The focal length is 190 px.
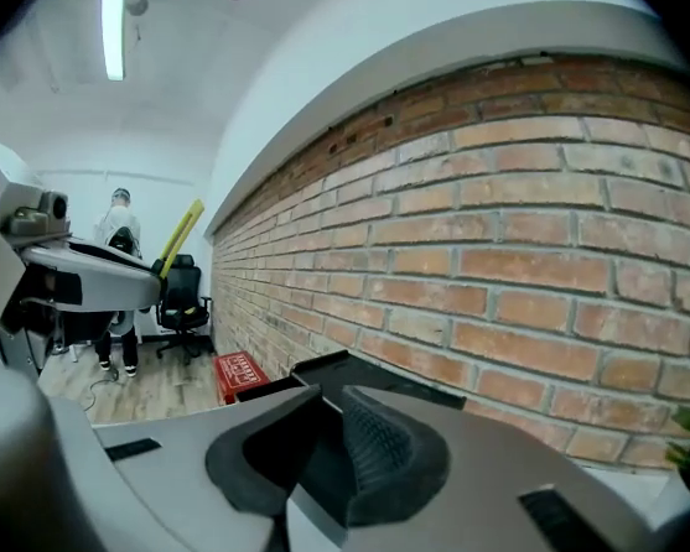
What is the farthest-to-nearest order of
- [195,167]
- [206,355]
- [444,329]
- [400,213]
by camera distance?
[195,167], [206,355], [400,213], [444,329]

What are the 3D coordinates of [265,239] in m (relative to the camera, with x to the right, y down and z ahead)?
(-0.369, -0.176, 0.824)

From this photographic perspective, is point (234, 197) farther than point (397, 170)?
Yes

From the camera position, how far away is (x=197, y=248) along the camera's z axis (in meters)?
2.045

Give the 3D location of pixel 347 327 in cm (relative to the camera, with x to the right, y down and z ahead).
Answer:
(0.7, 12.4, 43.7)

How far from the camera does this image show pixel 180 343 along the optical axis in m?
1.715

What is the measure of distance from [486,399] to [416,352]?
0.469ft

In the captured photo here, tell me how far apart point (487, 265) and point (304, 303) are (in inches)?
18.91

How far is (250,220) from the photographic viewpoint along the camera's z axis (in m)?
1.008

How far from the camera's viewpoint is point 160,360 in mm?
1336

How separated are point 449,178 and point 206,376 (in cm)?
213.6

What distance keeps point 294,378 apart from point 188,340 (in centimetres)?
251.7

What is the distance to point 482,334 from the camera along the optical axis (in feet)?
0.811

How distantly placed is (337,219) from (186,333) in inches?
98.32

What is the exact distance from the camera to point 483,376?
0.765ft

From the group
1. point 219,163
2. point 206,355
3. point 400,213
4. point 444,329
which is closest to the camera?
point 444,329

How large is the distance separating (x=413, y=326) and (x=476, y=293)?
0.123m

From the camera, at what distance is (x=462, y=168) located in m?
0.285

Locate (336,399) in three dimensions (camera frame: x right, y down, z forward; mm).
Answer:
(-9, 163, 216)

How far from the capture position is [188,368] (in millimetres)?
1386

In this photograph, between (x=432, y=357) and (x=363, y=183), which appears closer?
(x=432, y=357)

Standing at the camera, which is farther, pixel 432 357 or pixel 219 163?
pixel 219 163

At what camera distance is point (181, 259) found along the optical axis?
185.6 cm
